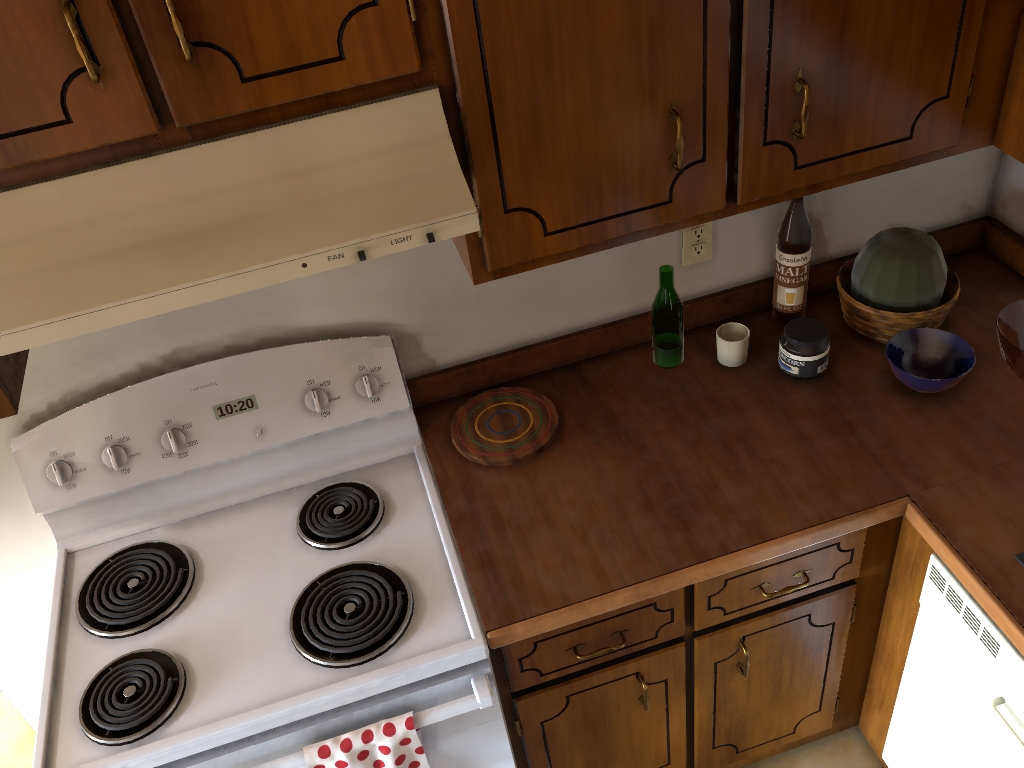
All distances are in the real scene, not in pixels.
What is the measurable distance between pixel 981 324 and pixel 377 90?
1.440 m

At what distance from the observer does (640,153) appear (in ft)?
4.992

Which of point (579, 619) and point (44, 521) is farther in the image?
point (44, 521)

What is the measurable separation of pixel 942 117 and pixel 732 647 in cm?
108.8

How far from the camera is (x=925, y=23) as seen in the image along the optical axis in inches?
60.07

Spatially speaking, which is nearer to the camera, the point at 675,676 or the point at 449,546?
the point at 449,546

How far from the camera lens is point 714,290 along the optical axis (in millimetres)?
2150

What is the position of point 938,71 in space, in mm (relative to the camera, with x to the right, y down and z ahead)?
(720, -527, 1589)

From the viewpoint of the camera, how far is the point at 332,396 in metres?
1.897

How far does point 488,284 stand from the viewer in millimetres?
1965

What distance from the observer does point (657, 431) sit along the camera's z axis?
76.19 inches

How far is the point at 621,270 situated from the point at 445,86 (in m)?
0.762

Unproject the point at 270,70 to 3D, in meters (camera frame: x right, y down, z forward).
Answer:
(-0.328, -0.426, 1.280)

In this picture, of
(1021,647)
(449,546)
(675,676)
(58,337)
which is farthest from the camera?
(675,676)

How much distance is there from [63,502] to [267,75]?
1.009 metres

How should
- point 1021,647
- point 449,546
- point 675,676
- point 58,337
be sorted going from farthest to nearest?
point 675,676
point 449,546
point 1021,647
point 58,337

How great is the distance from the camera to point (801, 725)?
7.306 feet

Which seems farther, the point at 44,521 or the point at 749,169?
the point at 44,521

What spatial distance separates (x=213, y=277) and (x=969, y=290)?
66.84 inches

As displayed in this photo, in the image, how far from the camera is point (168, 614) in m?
1.740

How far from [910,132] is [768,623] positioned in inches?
38.59

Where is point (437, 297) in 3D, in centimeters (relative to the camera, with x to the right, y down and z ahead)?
(-15.4, -17.9, 194.8)

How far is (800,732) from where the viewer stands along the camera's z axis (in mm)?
2247
